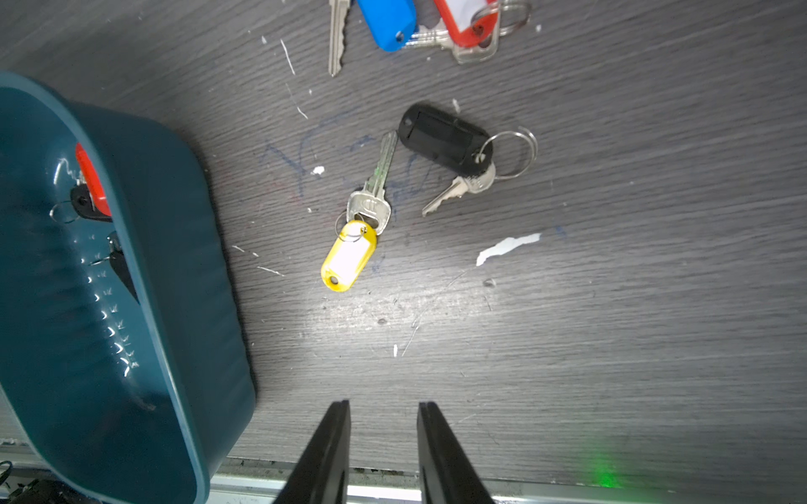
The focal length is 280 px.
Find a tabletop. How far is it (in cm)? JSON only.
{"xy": [568, 349], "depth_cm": 15.7}
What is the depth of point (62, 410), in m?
0.208
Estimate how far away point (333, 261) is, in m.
0.174
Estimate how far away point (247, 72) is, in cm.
16.1
